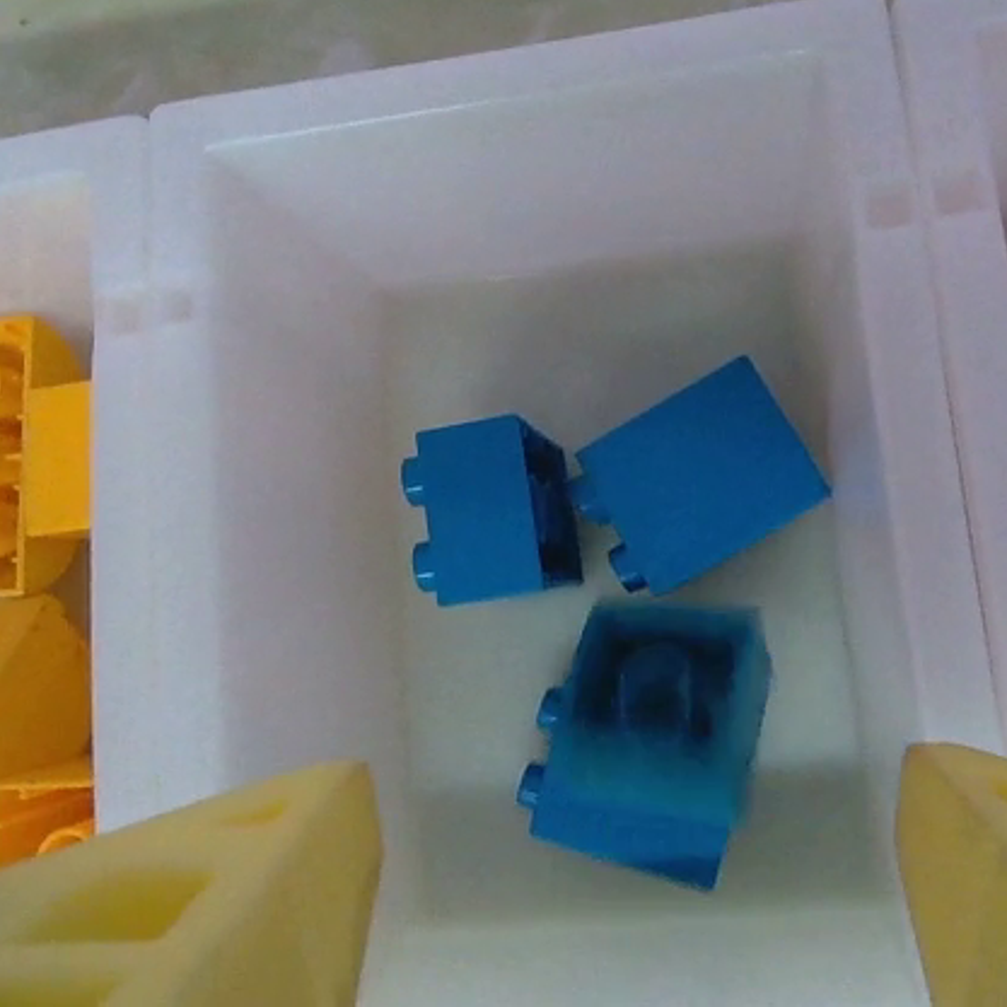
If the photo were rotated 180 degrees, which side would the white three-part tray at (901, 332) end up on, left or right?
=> Left
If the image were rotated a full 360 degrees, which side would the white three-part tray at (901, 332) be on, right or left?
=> Right
